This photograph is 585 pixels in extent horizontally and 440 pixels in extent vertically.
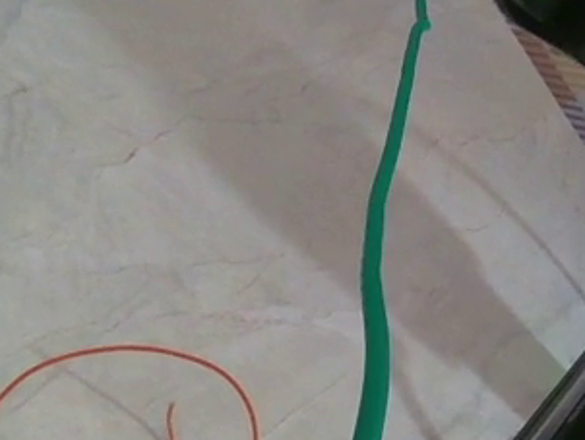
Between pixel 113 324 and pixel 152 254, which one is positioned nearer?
pixel 113 324

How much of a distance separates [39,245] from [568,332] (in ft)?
1.196

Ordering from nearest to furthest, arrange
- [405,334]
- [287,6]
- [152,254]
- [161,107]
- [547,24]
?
[547,24], [152,254], [161,107], [405,334], [287,6]

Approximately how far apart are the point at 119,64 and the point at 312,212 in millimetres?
125

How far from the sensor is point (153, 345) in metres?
0.326

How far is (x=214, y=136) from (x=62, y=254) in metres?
0.115

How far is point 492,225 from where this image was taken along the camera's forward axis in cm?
52.4

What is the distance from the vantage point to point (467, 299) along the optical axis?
1.538ft

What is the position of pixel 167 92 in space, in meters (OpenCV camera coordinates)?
(-0.063, -0.065, 0.400)

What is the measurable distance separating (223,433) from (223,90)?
0.191 meters

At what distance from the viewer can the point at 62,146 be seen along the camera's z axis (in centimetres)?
34.8

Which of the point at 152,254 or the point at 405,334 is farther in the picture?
the point at 405,334

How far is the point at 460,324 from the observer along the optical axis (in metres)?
0.454

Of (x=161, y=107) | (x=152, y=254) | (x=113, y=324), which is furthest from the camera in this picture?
(x=161, y=107)

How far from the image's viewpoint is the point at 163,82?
401mm

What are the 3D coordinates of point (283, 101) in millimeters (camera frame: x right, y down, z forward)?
(-4, -68, 451)

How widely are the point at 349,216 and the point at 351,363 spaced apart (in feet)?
0.301

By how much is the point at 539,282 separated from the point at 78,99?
1.088 feet

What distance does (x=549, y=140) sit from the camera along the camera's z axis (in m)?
0.635

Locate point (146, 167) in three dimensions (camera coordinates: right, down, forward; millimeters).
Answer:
(-68, -24, 369)

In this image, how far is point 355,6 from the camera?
1.792ft

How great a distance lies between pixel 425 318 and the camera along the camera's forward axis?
0.436m

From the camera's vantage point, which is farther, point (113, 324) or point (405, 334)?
point (405, 334)
